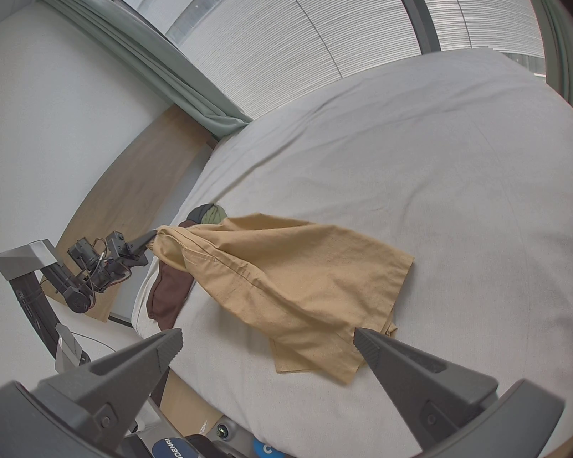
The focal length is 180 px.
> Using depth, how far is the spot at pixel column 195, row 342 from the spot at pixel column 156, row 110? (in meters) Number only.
1.472
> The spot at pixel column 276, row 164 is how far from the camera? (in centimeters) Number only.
64.6
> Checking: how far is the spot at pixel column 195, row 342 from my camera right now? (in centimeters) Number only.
39.8
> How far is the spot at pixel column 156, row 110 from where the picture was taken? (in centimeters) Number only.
99.7
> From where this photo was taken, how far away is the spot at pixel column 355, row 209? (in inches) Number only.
14.6
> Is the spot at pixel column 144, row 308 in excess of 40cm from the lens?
Yep.
